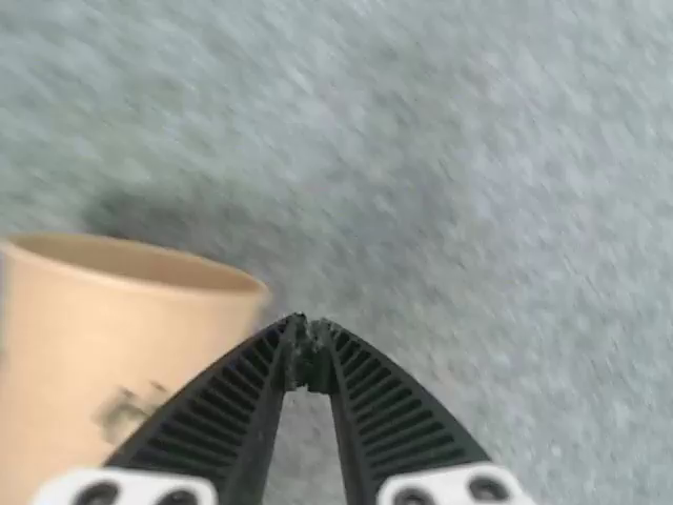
Q1. I need to know: is the surface at (632, 236) over 20 cm from the camera?
(A) Yes
(B) No
A1. (A)

Q2. So which is further, the surface at (396, 443) or the surface at (395, 78)?
(A) the surface at (396, 443)
(B) the surface at (395, 78)
A2. (B)

Q3. The surface at (167, 144) or the surface at (482, 222), which one's closer?
(A) the surface at (167, 144)
(B) the surface at (482, 222)
A3. (A)

Q4. Is the surface at (52, 189) in excess of 8 cm from the lens?
(A) No
(B) Yes
A4. (B)

Q5. For this image, determine the depth of the surface at (329, 133).
(A) 11.8 cm
(B) 6.7 cm
(C) 20.8 cm
(D) 3.8 cm
A5. (C)

